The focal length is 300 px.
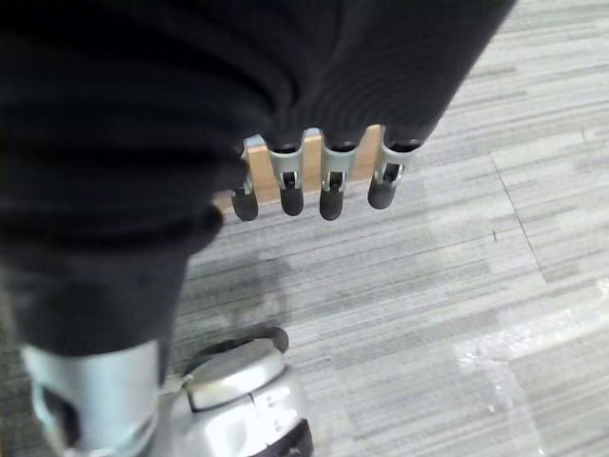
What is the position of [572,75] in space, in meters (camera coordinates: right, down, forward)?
(0.657, -0.392, 0.696)

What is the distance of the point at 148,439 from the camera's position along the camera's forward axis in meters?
0.14

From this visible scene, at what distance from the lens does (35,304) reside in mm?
63

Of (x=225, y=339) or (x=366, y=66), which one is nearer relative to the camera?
(x=366, y=66)

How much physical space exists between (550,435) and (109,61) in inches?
31.30

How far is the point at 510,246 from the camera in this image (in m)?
0.61

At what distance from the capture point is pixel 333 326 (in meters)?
0.57

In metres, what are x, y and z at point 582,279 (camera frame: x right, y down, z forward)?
(0.580, 0.071, 0.599)

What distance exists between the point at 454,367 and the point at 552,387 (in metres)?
0.18

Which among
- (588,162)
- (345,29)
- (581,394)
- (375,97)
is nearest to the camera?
(345,29)

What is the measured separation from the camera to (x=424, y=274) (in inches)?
23.54

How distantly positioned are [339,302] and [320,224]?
0.16m

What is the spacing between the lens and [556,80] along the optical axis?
693mm

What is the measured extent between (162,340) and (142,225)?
0.04 meters

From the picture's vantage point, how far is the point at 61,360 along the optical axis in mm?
73

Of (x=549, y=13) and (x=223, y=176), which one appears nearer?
(x=223, y=176)

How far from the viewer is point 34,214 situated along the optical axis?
0.06 m

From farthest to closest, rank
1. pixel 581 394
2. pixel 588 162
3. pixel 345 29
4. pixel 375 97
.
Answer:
pixel 588 162 > pixel 581 394 > pixel 375 97 > pixel 345 29

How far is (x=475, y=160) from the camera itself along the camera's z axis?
2.129 ft

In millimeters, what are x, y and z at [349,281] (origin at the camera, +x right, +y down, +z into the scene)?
(116, 74, 592)

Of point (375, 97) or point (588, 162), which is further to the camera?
point (588, 162)

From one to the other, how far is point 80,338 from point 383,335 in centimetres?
57.2

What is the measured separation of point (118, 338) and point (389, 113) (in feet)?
0.32
